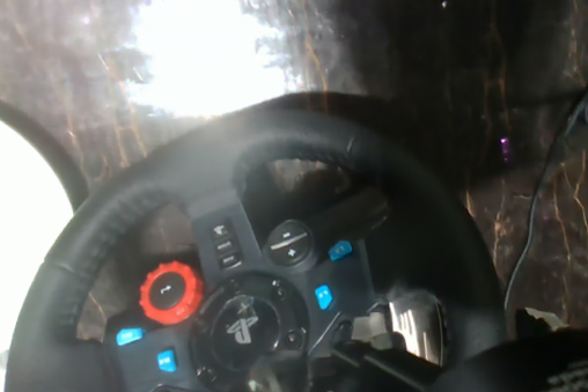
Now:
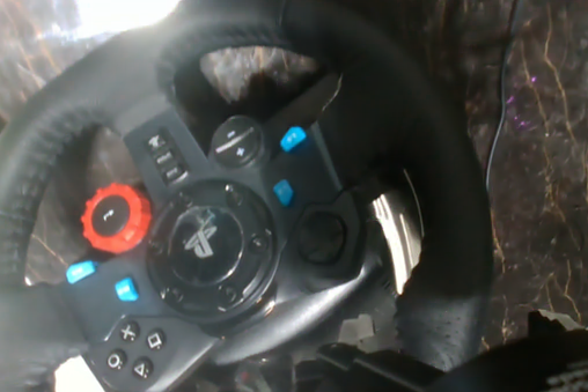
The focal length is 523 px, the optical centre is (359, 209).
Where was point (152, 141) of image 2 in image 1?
[216, 229]
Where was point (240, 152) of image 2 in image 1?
[291, 252]
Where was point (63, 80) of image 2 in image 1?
[149, 162]
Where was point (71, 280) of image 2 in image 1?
[119, 342]
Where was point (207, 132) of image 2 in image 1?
[265, 229]
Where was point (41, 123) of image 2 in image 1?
[123, 196]
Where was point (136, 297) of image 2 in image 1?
[174, 369]
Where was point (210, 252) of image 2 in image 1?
[248, 340]
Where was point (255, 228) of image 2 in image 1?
[292, 324]
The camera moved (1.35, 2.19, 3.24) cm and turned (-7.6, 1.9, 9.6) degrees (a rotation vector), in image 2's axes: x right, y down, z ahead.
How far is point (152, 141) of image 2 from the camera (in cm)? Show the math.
Match in image 1: (216, 229)
Lens distortion: small
Without the rotation = (216, 229) rotated by (7.6, -1.9, -9.6) degrees = (197, 185)
Disparity in x = 197 - 152 = 45 px
Pixels from centre = 197 - 359 = -162 px
Depth = (focal length × move right - pixels from centre × move ahead) / disparity = (523 × 1.35 - (-162) × 3.24) / 45 = (706.05 - (-524.88)) / 45 = 1230.93 / 45 = 27.4 cm
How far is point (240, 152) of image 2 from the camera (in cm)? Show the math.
Match in image 1: (291, 252)
Lens distortion: small
Without the rotation = (291, 252) rotated by (7.6, -1.9, -9.6) degrees = (276, 195)
Disparity in y = 195 - 152 = 43 px
Pixels from centre = 195 - 209 = -14 px
Depth = (focal length × move down - pixels from centre × move ahead) / disparity = (523 × 2.19 - (-14) × 3.24) / 43 = (1145.37 - (-45.36)) / 43 = 1190.73 / 43 = 27.7 cm
